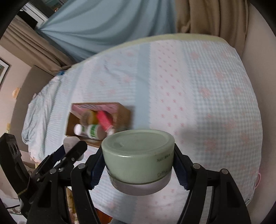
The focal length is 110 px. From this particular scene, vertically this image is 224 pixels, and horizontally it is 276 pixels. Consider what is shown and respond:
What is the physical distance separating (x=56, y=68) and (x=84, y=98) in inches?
28.82

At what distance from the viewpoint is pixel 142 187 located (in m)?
0.077

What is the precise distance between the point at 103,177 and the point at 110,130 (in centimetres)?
21.2

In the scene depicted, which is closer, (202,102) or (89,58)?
(202,102)

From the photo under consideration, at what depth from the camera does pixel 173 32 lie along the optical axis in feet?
2.022

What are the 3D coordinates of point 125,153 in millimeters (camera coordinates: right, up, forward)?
(-9, -27, 75)

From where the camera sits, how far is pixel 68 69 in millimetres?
843

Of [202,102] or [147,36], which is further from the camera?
[147,36]

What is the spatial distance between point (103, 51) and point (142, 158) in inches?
33.01

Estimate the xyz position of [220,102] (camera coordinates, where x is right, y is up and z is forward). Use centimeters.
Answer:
(30.1, 5.2, 29.3)

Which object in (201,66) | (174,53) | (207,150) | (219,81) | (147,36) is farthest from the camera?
(147,36)

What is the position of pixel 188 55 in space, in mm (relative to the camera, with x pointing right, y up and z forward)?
(237, 288, 392)

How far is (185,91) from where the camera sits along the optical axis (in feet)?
1.178

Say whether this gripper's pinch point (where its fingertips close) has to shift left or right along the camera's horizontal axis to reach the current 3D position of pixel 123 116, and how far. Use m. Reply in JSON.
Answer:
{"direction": "left", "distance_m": 0.052}

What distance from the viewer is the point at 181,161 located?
8.3 centimetres

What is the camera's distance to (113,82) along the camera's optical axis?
0.507 metres

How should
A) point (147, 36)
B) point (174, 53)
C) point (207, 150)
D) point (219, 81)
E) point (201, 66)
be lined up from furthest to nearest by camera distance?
1. point (147, 36)
2. point (174, 53)
3. point (201, 66)
4. point (219, 81)
5. point (207, 150)

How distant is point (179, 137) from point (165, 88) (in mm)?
192

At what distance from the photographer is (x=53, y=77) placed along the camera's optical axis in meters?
0.823

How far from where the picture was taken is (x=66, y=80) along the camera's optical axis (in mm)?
769

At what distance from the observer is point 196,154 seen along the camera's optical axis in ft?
0.940

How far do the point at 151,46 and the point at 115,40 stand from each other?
1.548ft

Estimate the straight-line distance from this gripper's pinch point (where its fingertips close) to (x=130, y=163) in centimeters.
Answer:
5.7

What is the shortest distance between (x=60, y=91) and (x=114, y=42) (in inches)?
26.09

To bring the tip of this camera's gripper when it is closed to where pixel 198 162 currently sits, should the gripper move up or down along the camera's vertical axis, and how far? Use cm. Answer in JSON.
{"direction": "down", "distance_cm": 11.0}

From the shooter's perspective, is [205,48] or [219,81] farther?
[205,48]

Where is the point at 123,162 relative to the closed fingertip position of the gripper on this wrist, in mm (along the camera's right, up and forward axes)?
(-12, 3, -55)
